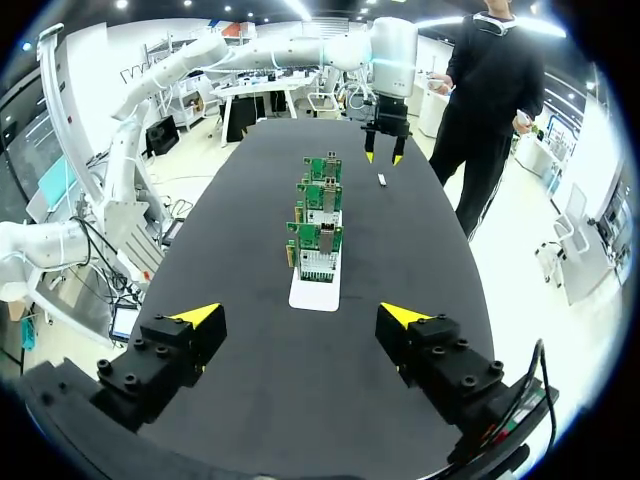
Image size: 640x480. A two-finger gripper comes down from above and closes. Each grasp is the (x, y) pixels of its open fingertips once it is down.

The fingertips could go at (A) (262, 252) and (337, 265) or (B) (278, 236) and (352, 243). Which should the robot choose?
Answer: B

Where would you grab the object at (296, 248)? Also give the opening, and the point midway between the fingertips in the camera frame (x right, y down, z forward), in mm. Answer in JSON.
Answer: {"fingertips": [[279, 235], [351, 243]], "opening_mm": 87, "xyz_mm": [8, 7, 251]}

